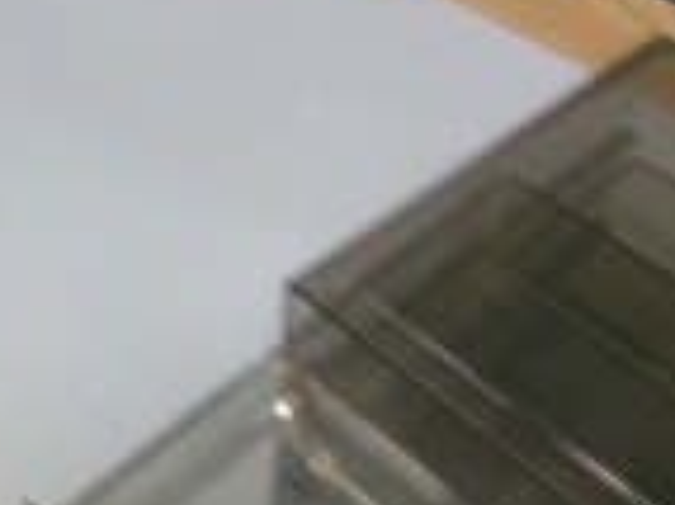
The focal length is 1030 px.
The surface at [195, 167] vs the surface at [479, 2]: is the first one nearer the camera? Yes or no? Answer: Yes
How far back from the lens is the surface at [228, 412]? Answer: About 20.3 cm
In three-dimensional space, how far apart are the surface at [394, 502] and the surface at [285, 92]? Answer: About 23.6 cm
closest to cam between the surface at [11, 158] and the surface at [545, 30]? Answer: The surface at [11, 158]
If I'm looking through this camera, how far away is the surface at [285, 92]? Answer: About 42.3 cm
